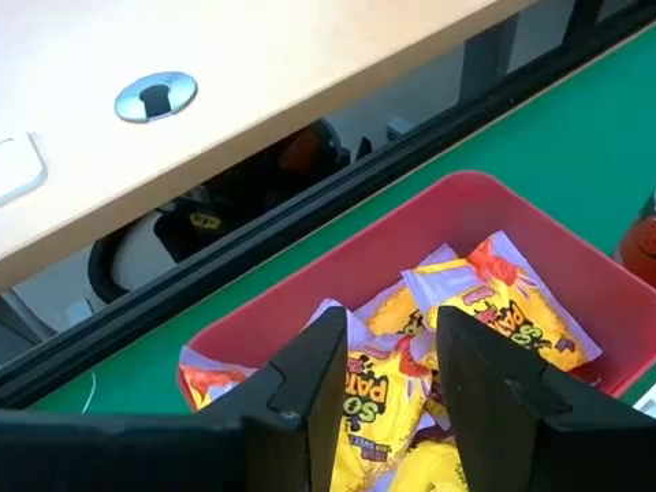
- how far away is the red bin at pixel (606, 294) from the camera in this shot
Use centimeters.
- 20.6 cm
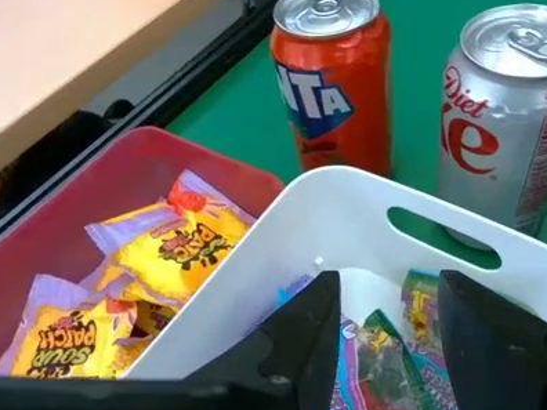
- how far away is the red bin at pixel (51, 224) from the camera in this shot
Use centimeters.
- 27.3 cm
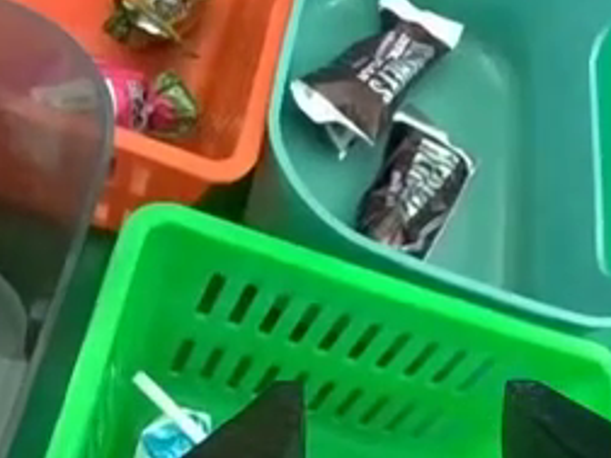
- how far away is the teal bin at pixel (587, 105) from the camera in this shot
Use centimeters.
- 24.9 cm
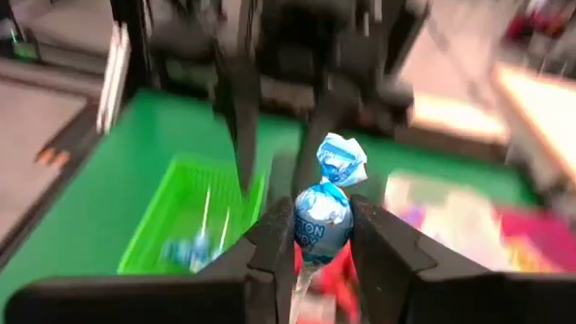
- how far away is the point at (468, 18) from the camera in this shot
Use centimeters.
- 381.1 cm
